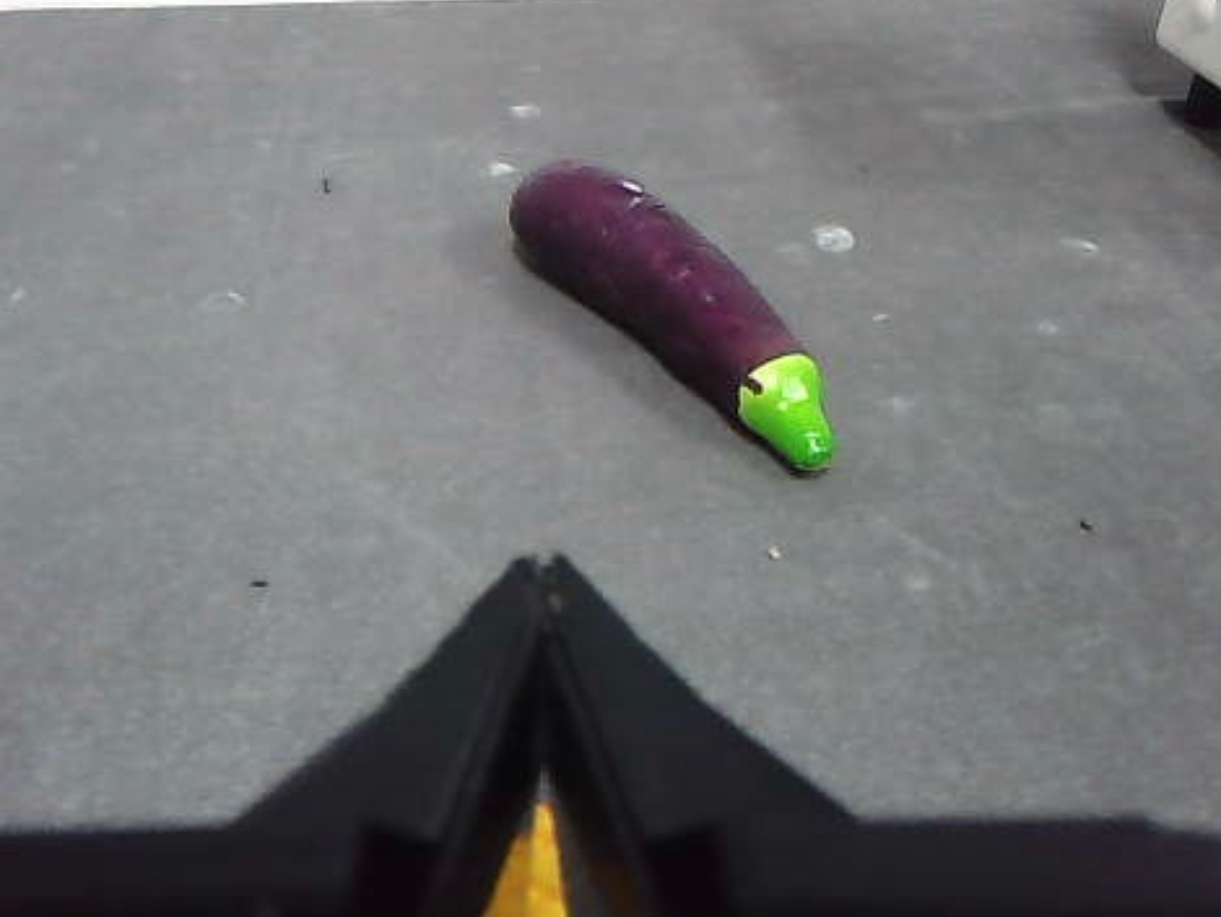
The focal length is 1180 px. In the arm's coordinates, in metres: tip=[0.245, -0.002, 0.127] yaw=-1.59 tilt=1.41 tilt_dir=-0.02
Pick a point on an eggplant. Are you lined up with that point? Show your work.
Eggplant: pixel (679, 302)
Going straight down, the gripper lands: below the picture
Offset right in the picture ≈ 0.042 m
Offset up in the picture ≈ 0.233 m
Picture right, in the arm's axes = (cos(yaw), sin(yaw)) = (cos(-1.59), sin(-1.59)) = (-0.019, -1.000)
Picture up, in the arm's axes = (-sin(yaw), cos(yaw)) = (1.000, -0.019)
Move = offset right × picture right + offset up × picture up = 0.042 × (-0.019, -1.000) + 0.233 × (1.000, -0.019) = (0.232, -0.046) m
Target = tip + move = (0.245, -0.002) + (0.232, -0.046) = (0.477, -0.048) m
Length of the move = √(0.232² + (-0.046)²) = 0.237 m
Lined up (within 0.02 m)? 0.237 ≥ 0.02, so no
